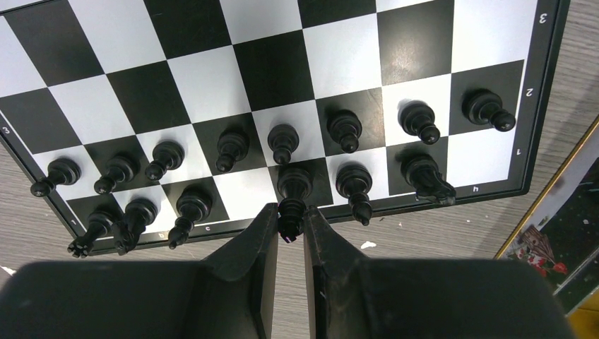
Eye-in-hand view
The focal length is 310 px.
How much distance lies between point <112, 45> and point <205, 83>, point to point? Measure in m.

Best guess: 0.043m.

please estimate depth for point <482, 27>
Measure in m.

Approximately 0.128m.

depth of point <145, 30>
Measure in m.

The depth is 0.132m.

How much distance separates the camera from point <205, 83>? Measure in m.

Estimated at 0.143m.

Is point <313, 239> at a shallower depth than point <112, 45>? Return a boolean.

true

Depth to point <154, 128>, please. Measure in m.

Roughly 0.156m.

